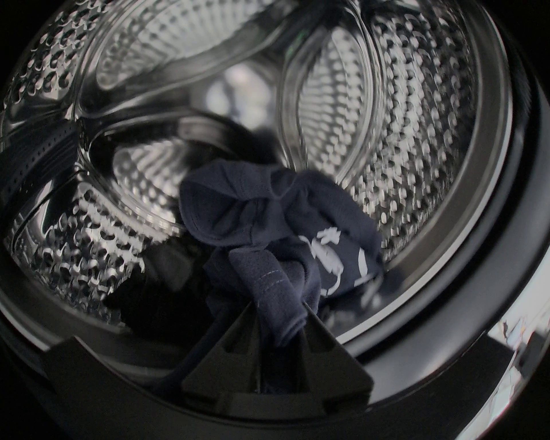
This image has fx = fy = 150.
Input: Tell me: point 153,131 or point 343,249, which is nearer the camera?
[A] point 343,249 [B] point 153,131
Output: A
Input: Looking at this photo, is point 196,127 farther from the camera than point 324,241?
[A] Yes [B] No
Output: A
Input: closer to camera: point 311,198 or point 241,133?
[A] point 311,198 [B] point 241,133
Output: A
